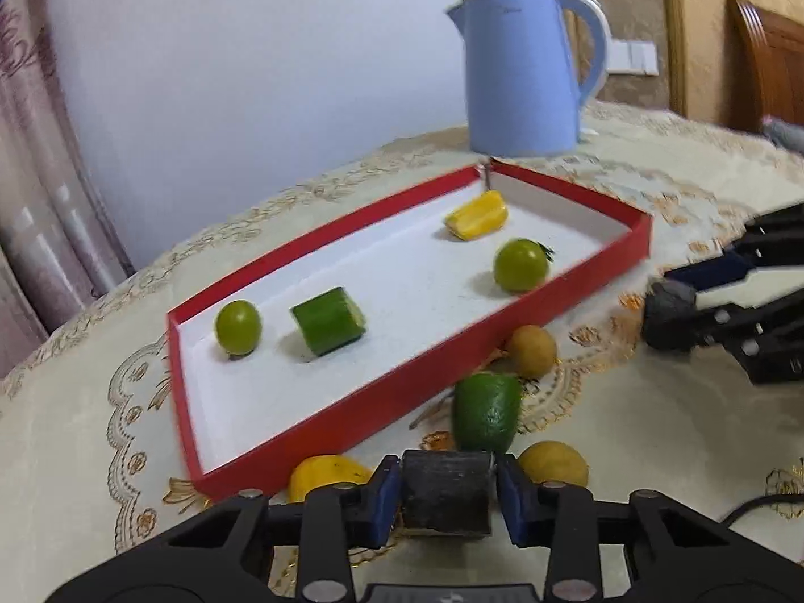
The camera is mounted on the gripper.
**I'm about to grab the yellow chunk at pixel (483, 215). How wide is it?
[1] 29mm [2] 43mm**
[1] 29mm

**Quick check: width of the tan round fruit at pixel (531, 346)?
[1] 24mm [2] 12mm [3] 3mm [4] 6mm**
[1] 24mm

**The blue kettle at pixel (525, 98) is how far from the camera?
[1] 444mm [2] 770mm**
[1] 444mm

